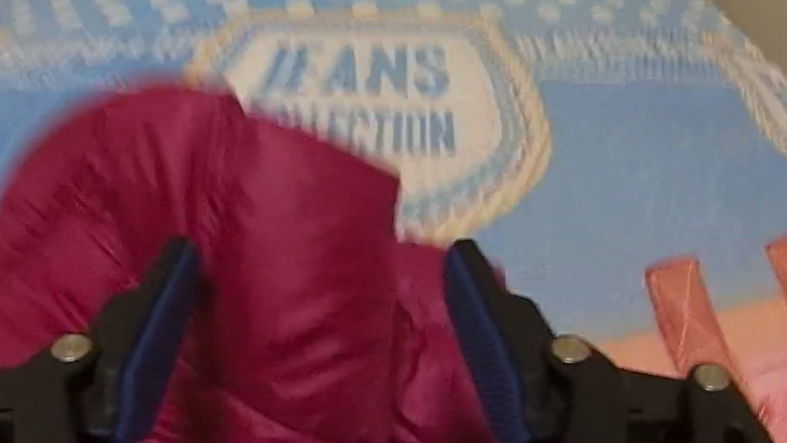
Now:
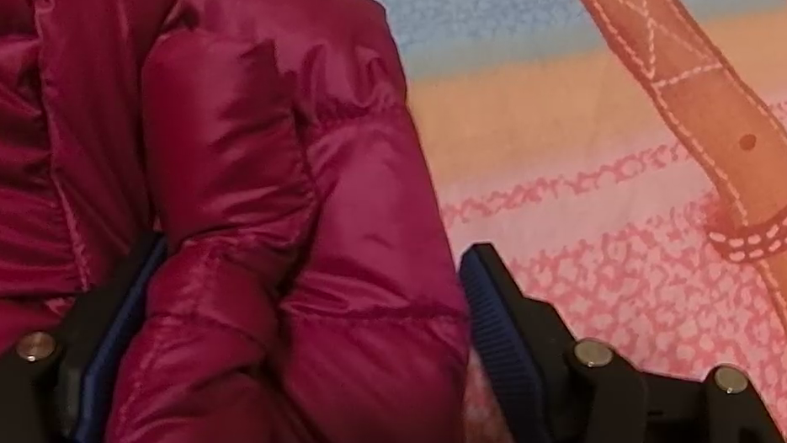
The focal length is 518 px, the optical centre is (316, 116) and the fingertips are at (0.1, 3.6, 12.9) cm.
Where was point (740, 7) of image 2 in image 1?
[748, 298]
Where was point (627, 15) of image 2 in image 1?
[674, 309]
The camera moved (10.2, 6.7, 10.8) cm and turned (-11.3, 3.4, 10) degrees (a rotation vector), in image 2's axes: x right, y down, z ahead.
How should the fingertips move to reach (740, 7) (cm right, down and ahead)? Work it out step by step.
In image 1: (748, 298)
Lens distortion: too large to triangulate
Depth ≈ 16.3 cm
Right of the camera ≈ 18.3 cm
Down from the camera ≈ -4.7 cm
Offset = (right, down, depth) - fingertips = (18.3, -4.7, 16.3) - (0.1, 3.6, 12.9) = (18.2, -8.3, 3.4) cm
If I closed now, would that point be between the fingertips? no
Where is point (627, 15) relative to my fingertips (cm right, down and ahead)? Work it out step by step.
In image 1: (674, 309)
Lens distortion: too large to triangulate
Depth ≈ 16.8 cm
Right of the camera ≈ 11.8 cm
Down from the camera ≈ -3.8 cm
Offset = (right, down, depth) - fingertips = (11.8, -3.8, 16.8) - (0.1, 3.6, 12.9) = (11.7, -7.4, 3.9) cm
If I closed now, would that point be between the fingertips? no
